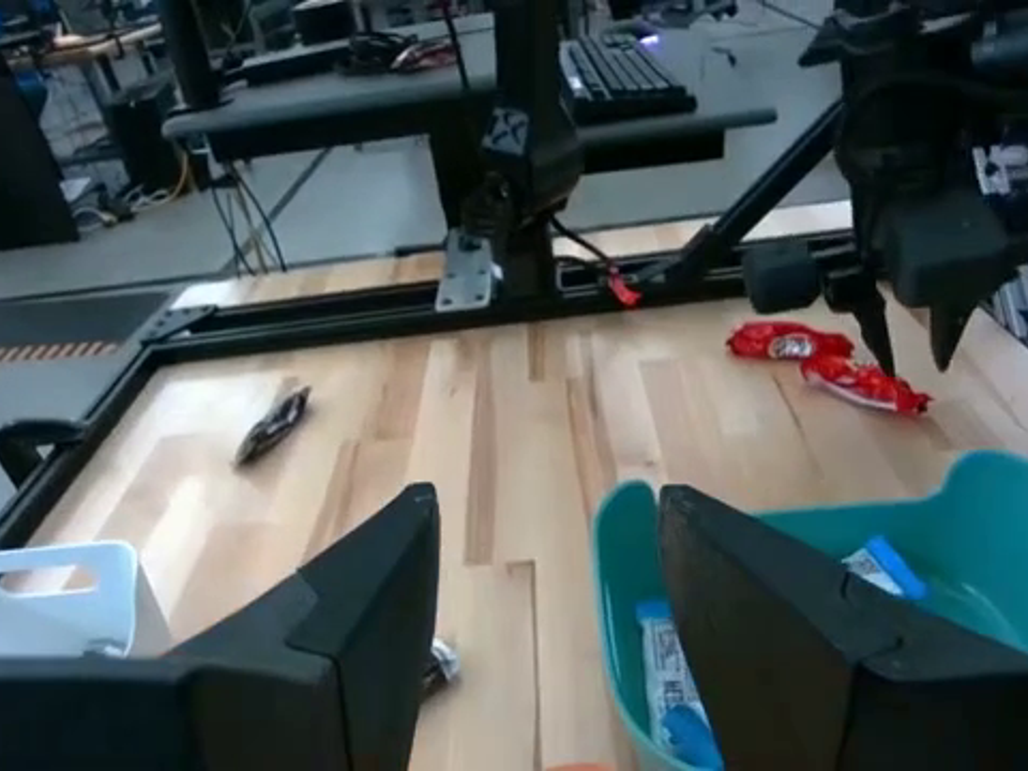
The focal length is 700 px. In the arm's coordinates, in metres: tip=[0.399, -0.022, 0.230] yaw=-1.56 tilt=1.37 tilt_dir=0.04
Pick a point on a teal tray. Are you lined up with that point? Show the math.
Teal tray: at (992, 538)
Where the gripper would land if it went straight down: below the picture
Gap right in the picture ≈ 0.201 m
Gap up in the picture ≈ 0.155 m
Picture right, in the arm's axes = (cos(yaw), sin(yaw)) = (cos(-1.56), sin(-1.56)) = (0.011, -1.000)
Picture up, in the arm's axes = (-sin(yaw), cos(yaw)) = (1.000, 0.011)
Move = gap right · picture right + gap up · picture up = 0.201 · (0.011, -1.000) + 0.155 · (1.000, 0.011) = (0.157, -0.199) m
New position = tip + move = (0.399, -0.022) + (0.157, -0.199) = (0.556, -0.221) m
Length of the move = √(0.157² + (-0.199)²) = 0.253 m
Lined up (within 0.02 m)? 0.253 ≥ 0.02, so no
